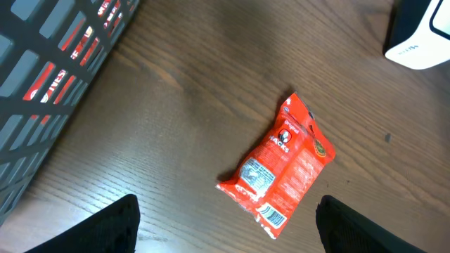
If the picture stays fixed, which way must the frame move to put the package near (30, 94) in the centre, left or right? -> Left.
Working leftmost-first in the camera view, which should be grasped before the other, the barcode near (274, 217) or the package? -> The package.
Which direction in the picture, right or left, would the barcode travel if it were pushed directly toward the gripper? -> Left.
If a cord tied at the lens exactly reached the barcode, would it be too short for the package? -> No.
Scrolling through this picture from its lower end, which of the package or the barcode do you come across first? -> The barcode.
